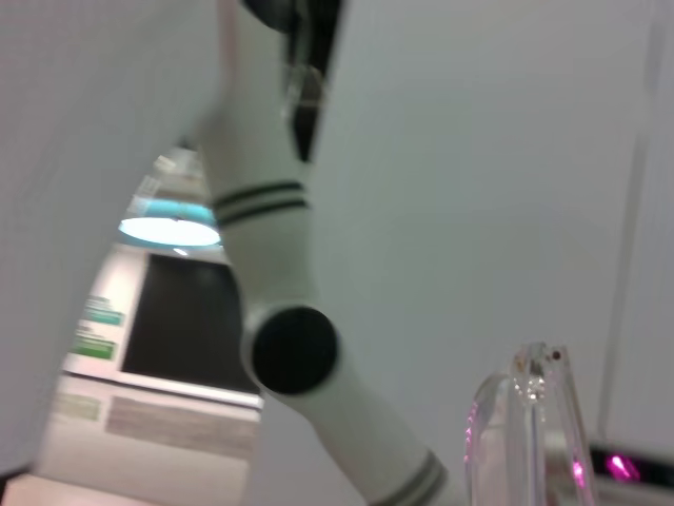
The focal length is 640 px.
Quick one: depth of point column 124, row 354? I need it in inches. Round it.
The camera is 194 in from point column 124, row 354.
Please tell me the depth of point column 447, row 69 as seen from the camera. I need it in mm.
Looks like 755 mm.
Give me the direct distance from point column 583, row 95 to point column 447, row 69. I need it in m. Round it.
Roughly 0.16 m in a straight line.
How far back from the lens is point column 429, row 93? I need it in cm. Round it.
That's 76 cm.
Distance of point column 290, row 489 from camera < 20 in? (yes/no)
No.
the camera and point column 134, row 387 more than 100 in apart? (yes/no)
Yes.
